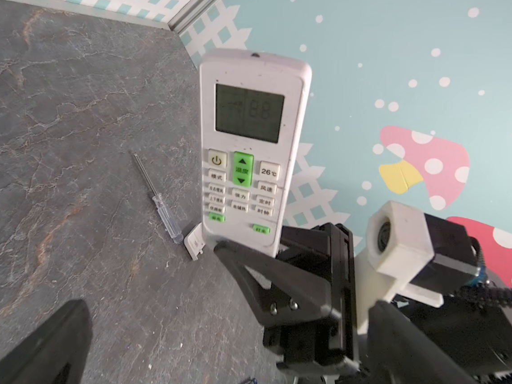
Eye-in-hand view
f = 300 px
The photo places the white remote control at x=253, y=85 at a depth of 5.7 inches.
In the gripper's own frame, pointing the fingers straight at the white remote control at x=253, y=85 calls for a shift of 0.6 inches right and 1.9 inches up.
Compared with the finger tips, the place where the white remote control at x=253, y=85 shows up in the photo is higher.
